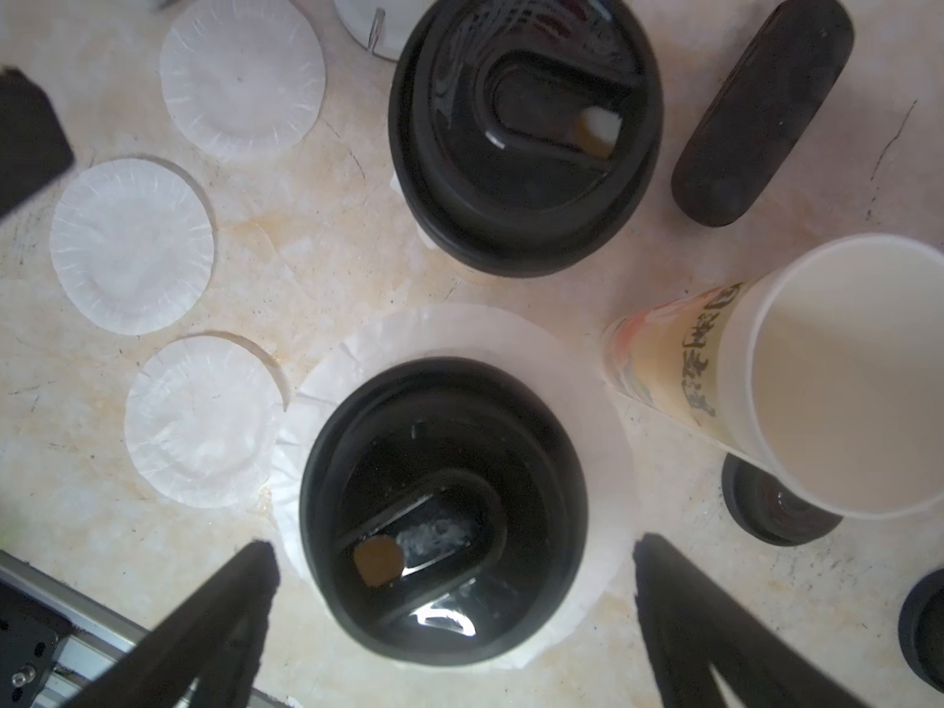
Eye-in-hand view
(1) If the photo were cut along a vertical line running between the cup located at (892, 441) and the black lid located at (444, 505), which piece would hold the black lid located at (444, 505), the left or right one?
Solution: left
(2) Sliding the cup located at (892, 441) away from the black lid located at (444, 505)? Push it left or right, as the camera sees it?
Solution: right
